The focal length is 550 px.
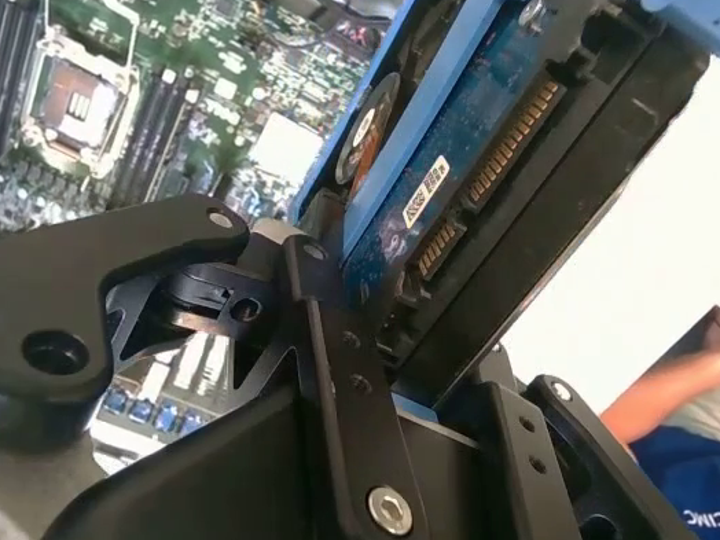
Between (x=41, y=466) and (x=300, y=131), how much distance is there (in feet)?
1.30

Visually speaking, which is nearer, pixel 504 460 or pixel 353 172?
pixel 504 460

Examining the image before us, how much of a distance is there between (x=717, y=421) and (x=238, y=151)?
107.7 cm

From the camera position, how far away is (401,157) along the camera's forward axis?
125 millimetres

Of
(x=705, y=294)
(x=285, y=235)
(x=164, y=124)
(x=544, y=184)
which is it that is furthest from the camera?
(x=705, y=294)

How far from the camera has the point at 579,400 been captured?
0.12 m

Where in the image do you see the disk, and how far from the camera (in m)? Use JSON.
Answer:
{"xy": [469, 201], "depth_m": 0.102}

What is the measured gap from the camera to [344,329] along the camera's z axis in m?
0.09

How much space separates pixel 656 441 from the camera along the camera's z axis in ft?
2.98

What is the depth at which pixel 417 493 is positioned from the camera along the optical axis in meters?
0.07

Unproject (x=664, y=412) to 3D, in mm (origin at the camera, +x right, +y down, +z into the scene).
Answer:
(494, 232, 881)

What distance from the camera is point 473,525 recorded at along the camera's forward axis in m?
0.08

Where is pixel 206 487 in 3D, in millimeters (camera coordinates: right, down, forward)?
(-18, 26, 65)

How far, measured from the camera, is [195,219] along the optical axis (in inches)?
4.01

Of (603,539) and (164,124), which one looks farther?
(164,124)

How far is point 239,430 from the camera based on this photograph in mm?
75

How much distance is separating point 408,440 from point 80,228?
63 millimetres

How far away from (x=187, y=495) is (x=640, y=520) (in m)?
0.08
